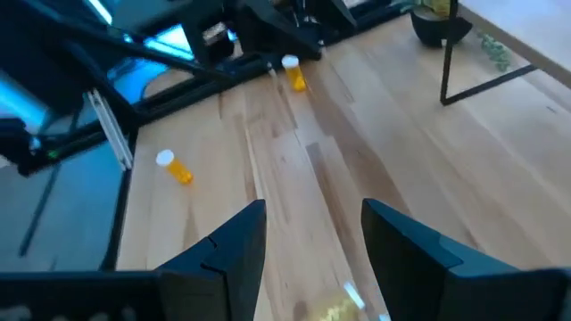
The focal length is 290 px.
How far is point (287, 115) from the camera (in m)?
0.491
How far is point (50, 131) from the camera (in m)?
0.647
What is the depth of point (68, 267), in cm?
44.0
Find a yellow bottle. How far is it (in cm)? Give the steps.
Location: (167, 160)
Endpoints: (159, 152), (189, 182)
Apparent span = sqrt((189 - 159)**2 + (182 - 152)**2) = 42 px
Actual span ~ 6.7 cm
Distance from the camera = focal length * actual span / apparent span = 290 * 6.7 / 42 = 46.3 cm
